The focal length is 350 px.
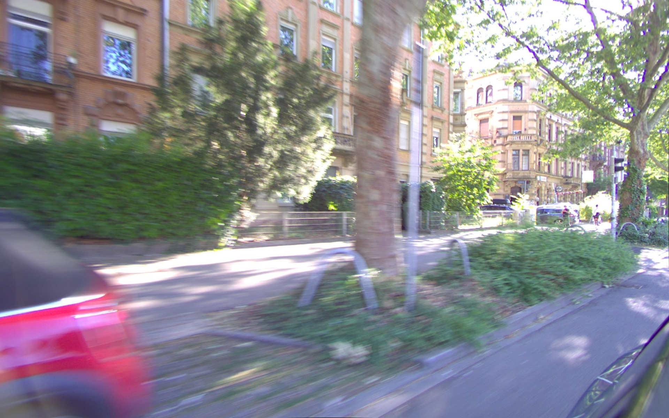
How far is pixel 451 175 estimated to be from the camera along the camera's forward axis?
18.9 metres

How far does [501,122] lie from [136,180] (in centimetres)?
3917

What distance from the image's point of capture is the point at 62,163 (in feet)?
23.3

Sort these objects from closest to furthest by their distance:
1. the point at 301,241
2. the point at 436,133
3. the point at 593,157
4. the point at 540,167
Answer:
the point at 301,241 → the point at 436,133 → the point at 540,167 → the point at 593,157

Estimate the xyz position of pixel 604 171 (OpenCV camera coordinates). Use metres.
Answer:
(39.36, -4.59, 49.72)

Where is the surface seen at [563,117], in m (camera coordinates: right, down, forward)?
(29.53, -10.69, 43.70)

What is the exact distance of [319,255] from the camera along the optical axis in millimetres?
8839

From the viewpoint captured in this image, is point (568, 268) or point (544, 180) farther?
point (544, 180)

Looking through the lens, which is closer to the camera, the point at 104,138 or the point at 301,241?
the point at 104,138

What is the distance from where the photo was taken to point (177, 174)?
28.1 ft

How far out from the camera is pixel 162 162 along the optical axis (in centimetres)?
821

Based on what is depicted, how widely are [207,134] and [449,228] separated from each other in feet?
40.4

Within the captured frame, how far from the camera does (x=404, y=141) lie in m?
24.3

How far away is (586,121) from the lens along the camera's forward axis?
582 inches

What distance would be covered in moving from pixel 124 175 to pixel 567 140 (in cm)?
1810

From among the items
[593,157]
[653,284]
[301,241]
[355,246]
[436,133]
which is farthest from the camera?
[593,157]

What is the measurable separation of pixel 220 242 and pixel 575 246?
26.3 ft

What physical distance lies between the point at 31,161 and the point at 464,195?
18.2m

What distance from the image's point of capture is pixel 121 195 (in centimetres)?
778

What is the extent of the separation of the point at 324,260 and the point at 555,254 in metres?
4.66

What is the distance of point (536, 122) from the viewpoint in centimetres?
3781

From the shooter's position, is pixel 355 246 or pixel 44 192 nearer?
pixel 355 246

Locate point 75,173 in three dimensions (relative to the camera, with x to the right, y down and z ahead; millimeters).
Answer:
(-5339, -623, 7256)
